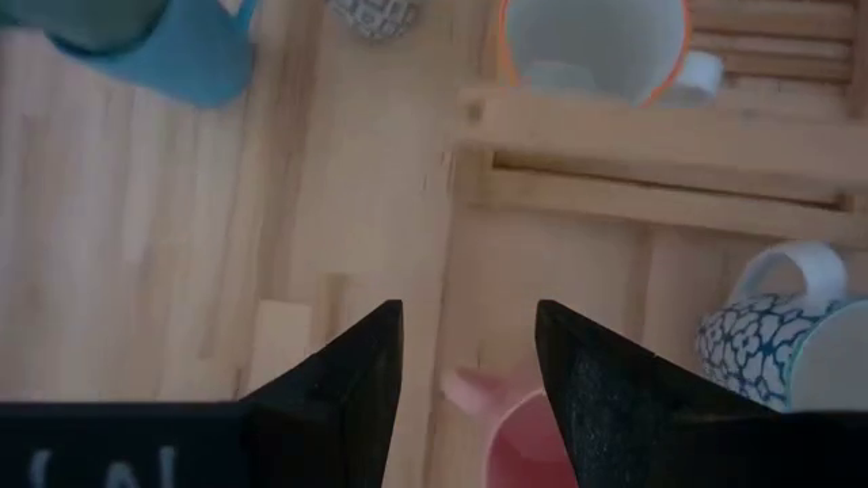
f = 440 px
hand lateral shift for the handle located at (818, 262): 17 cm right.
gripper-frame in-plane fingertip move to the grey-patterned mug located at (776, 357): 14 cm right / 6 cm down.
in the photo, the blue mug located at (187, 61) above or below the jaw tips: Above.
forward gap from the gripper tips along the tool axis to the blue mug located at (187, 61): 19 cm.
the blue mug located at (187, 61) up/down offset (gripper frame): 7 cm up.
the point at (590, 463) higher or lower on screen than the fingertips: Lower.
